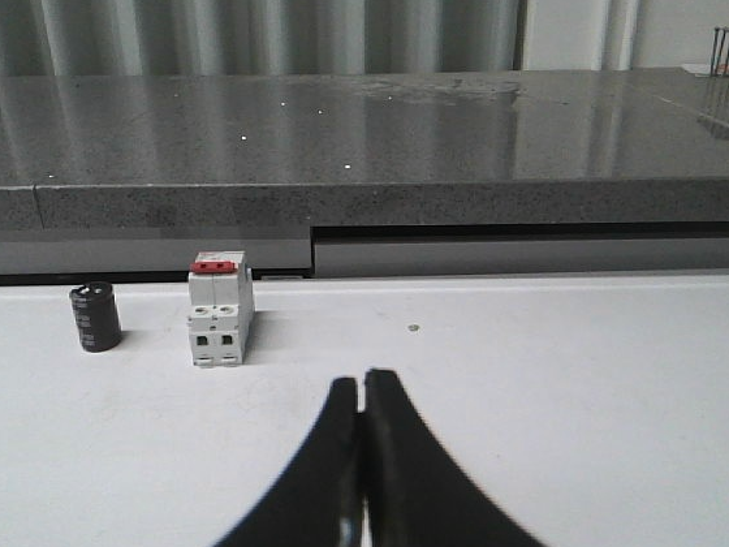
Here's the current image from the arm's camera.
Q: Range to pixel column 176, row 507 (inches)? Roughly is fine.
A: About 14 inches.
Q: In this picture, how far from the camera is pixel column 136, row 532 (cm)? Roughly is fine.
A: About 34 centimeters.
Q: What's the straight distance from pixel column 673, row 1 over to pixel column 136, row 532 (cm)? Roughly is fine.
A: About 113 centimeters.
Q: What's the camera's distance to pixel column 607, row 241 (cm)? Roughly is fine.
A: About 59 centimeters.
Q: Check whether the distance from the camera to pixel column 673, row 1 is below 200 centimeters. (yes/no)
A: Yes.
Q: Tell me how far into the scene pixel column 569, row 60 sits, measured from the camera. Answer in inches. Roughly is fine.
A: About 43 inches.
